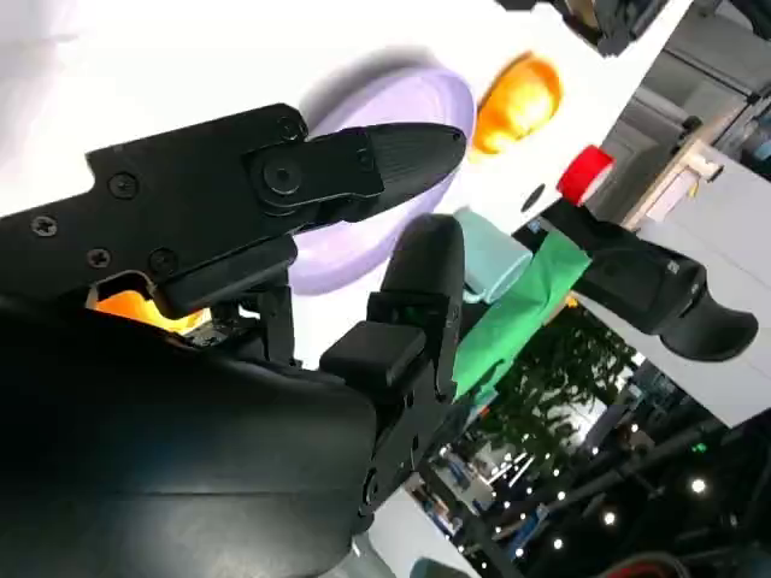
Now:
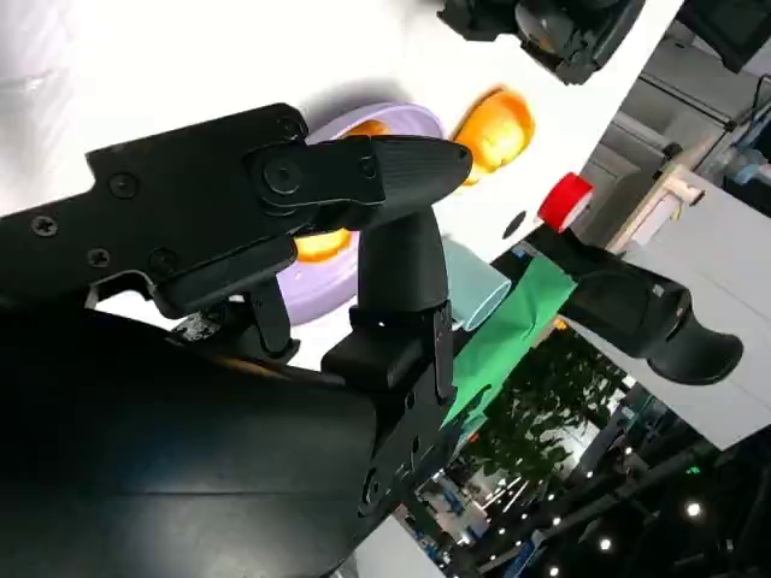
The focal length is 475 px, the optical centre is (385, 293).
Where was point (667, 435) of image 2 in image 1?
[674, 413]
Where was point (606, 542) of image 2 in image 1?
[610, 516]
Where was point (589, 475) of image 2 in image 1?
[595, 451]
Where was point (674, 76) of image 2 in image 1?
[696, 47]
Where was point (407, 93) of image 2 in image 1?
[437, 59]
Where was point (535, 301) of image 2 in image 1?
[550, 277]
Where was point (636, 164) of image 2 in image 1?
[654, 138]
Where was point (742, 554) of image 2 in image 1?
[746, 529]
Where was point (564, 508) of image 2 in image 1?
[569, 483]
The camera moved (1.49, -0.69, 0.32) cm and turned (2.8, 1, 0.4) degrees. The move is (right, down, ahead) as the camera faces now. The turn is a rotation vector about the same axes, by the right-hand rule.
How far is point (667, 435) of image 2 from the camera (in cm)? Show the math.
Match in image 1: (674, 413)
Lens distortion: small
Corrected for the turn = (674, 413) rotated by (-2.8, -1, -0.4) degrees = (667, 435)
Shift in x = 667 - 667 = 0 px, too small to triangulate
Depth ≈ 450.7 cm
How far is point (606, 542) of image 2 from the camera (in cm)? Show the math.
Match in image 1: (610, 516)
Lens distortion: small
Corrected for the turn = (610, 516) rotated by (-2.8, -1, -0.4) degrees = (607, 541)
Shift in x = 607 - 606 = 1 px, too small to triangulate
Depth ≈ 459.8 cm
